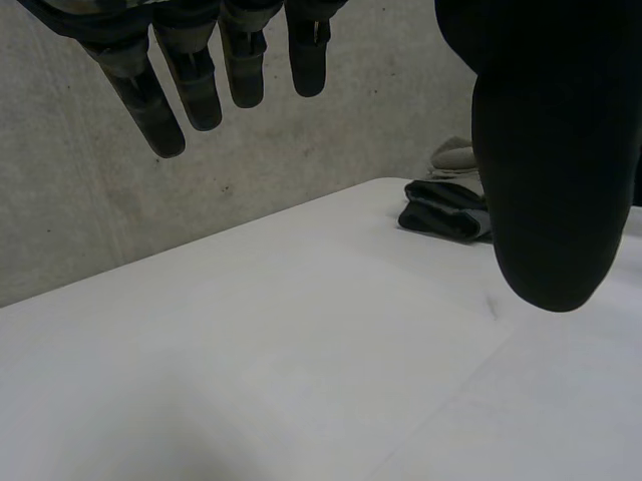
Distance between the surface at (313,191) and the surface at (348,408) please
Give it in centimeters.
62.9
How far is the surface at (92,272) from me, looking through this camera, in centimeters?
62.0
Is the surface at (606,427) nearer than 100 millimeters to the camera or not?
no
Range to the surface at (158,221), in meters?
0.672
